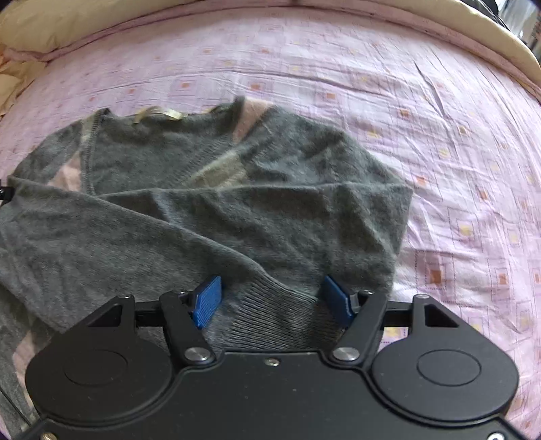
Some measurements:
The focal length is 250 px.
How far away from the viewer does pixel (x=457, y=125) sit (meters)? Digits only.
0.22

Please give distance of pixel (x=227, y=83) from the small grey knit sweater near (x=216, y=202). I need it in meters. Digits only.
0.15

Tell me how far into the scene pixel (x=101, y=225) sits, measured from the camera. I need it in meters. Digits only.
0.17

Which sits further from the lens, the pink patterned bed sheet near (x=456, y=142) or the ribbed sleeve cuff near (x=270, y=318)?
pink patterned bed sheet

Work out which of pixel (x=252, y=152) and pixel (x=227, y=83) is closer to the camera.
pixel (x=252, y=152)

how far apart the ribbed sleeve cuff near (x=270, y=318) and the pink patterned bed sheet near (x=456, y=142)
I need it in meters. Digits only.
0.25

Tell me which of pixel (x=248, y=20) and pixel (x=359, y=181) is more distant from the lens.
pixel (x=248, y=20)

What's the depth to the small grey knit sweater near (x=216, y=202) (meters)? Digits only.
0.17

